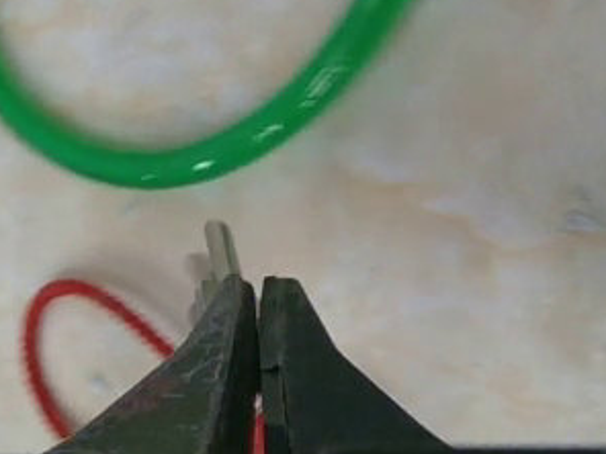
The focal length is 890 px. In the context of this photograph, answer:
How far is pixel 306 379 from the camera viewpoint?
0.10m

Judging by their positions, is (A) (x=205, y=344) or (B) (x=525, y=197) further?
(B) (x=525, y=197)

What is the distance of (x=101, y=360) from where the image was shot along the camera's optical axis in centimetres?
29.9

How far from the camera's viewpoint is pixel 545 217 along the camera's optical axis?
215mm

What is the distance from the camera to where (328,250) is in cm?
24.7

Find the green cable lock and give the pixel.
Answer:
(138, 166)

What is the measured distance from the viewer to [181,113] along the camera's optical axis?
26.6 centimetres

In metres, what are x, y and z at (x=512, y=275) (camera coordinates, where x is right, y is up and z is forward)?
(0.052, -0.012, 0.221)

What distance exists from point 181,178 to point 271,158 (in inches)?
1.10

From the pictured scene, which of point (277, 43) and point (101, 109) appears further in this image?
point (101, 109)

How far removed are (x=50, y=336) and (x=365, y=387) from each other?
235 mm

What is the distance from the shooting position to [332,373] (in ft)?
0.33

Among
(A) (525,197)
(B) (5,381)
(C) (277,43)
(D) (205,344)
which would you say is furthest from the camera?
(B) (5,381)

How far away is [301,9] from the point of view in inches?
9.40

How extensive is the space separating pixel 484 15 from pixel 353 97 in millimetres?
41

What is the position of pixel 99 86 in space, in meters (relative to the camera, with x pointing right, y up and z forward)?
(-0.065, 0.045, 0.280)

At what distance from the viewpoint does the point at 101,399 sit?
0.30m

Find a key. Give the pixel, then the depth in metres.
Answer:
(220, 246), 0.265 metres

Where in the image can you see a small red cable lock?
(33, 365)

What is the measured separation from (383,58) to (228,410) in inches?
6.04
